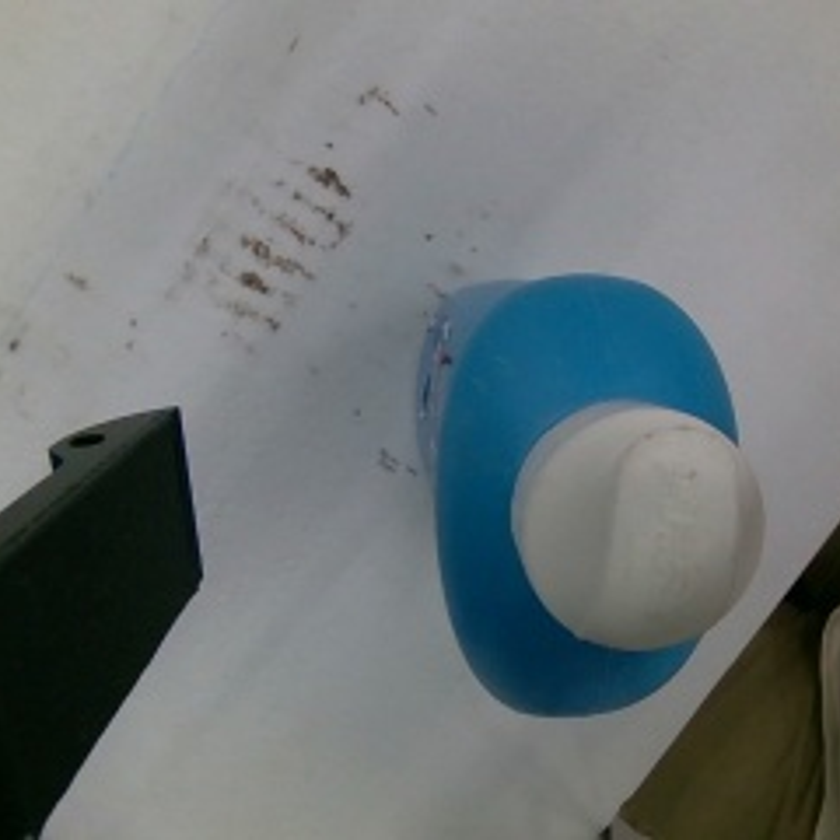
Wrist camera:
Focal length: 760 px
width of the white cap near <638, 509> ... 1.3 inches
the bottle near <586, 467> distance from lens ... 3.8 inches
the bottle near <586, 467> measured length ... 2.9 inches
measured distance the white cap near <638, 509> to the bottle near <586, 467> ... 0.3 inches
